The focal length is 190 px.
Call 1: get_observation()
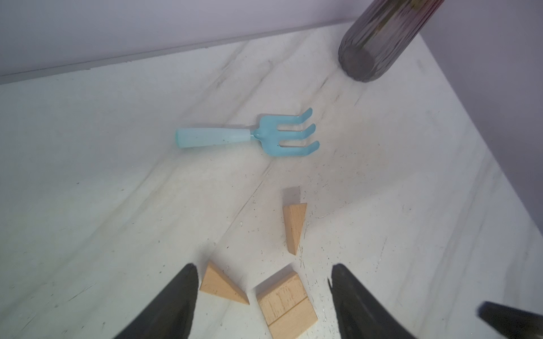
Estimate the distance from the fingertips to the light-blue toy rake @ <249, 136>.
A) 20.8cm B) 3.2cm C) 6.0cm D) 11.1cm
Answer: A
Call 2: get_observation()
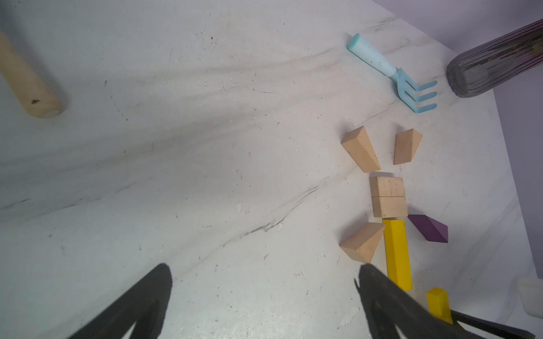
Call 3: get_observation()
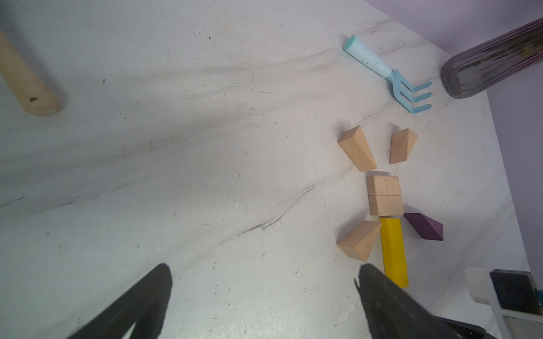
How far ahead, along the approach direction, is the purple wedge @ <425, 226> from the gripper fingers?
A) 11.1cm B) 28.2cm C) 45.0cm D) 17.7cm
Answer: D
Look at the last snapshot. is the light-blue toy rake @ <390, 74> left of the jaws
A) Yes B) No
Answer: B
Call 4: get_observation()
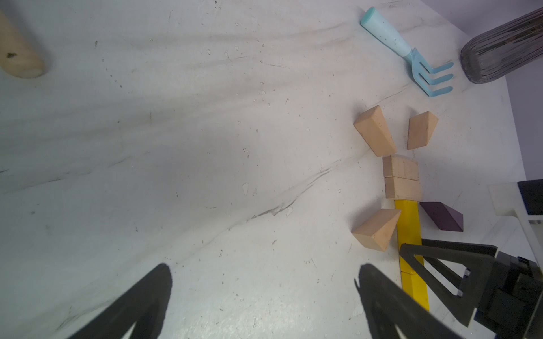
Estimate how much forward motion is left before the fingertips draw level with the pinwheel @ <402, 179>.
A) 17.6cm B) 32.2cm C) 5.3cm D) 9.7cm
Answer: A
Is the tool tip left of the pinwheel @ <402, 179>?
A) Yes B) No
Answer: A
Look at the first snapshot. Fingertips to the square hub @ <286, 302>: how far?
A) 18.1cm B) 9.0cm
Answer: A
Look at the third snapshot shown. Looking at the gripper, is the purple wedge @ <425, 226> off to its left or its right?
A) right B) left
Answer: A
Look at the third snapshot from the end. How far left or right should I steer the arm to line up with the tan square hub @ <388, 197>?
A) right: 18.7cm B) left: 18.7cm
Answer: A
